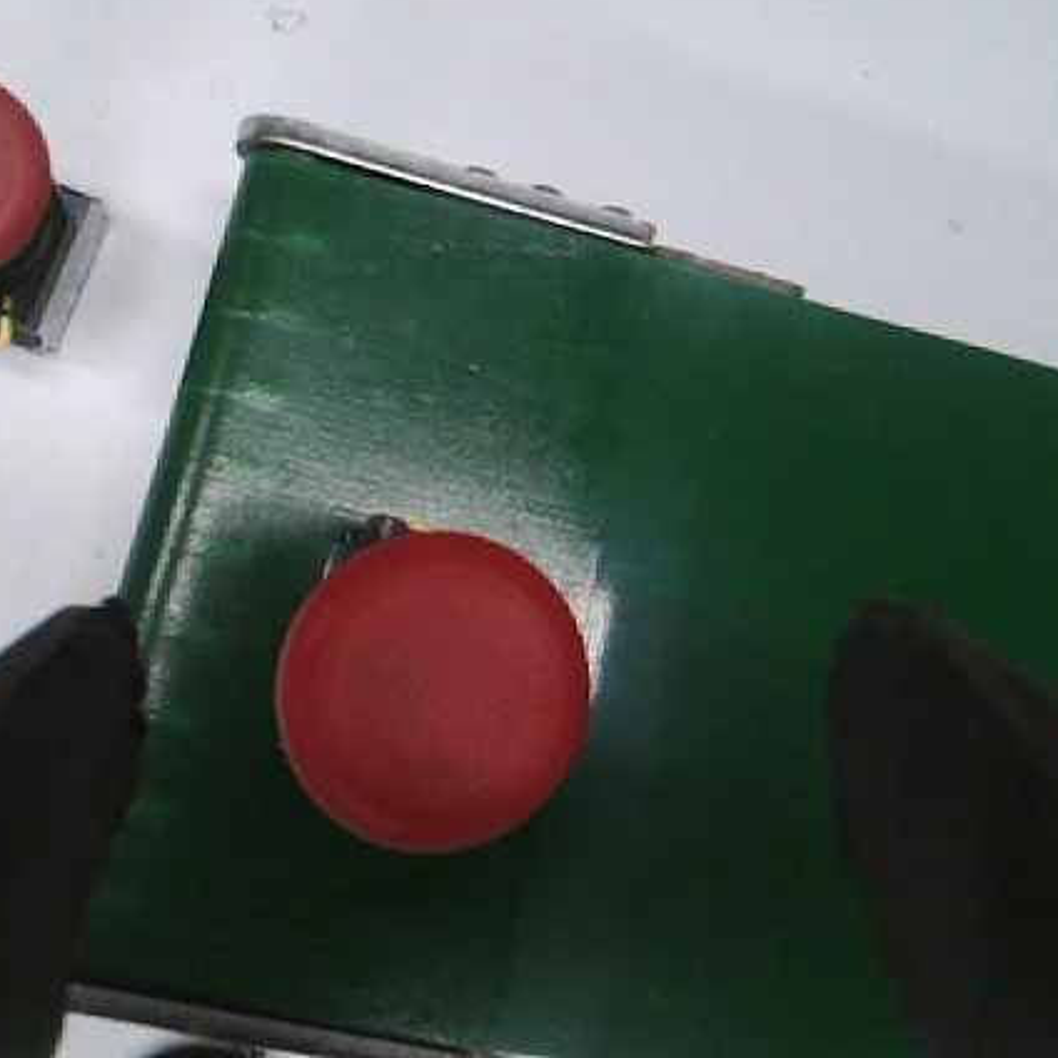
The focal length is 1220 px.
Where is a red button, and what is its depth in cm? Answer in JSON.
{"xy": [430, 672], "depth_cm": 15.8}
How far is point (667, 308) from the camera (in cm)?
23.5
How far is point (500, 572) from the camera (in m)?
0.163
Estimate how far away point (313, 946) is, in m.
0.211
